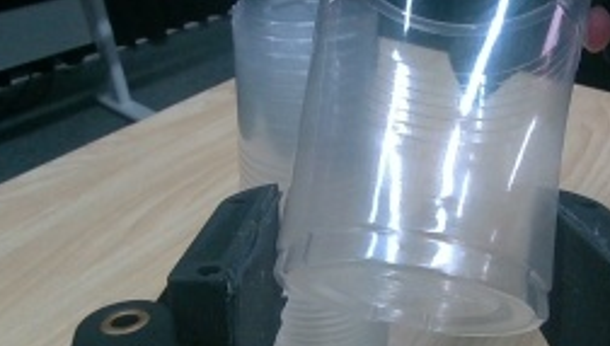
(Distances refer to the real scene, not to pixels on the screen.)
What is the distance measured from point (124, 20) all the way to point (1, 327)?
86.85 inches

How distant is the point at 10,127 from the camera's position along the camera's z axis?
1.84 metres

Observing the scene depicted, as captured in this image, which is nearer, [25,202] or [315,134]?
[315,134]

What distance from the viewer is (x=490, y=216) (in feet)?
0.25

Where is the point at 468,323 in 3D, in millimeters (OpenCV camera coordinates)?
(28, 26, 87)

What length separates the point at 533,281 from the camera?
0.256 ft

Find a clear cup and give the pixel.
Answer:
[439, 148]

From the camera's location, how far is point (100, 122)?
6.015 feet

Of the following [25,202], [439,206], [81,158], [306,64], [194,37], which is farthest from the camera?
[194,37]

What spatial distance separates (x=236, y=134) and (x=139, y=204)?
121mm

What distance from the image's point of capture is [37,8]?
162.2 cm

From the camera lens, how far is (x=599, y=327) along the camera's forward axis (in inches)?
2.87

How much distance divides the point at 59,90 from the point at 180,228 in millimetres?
1890

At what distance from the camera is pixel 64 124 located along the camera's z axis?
183.3 centimetres

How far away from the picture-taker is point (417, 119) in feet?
0.26

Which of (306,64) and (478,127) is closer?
(478,127)

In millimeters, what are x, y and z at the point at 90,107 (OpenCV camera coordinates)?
(-737, -223, 1931)
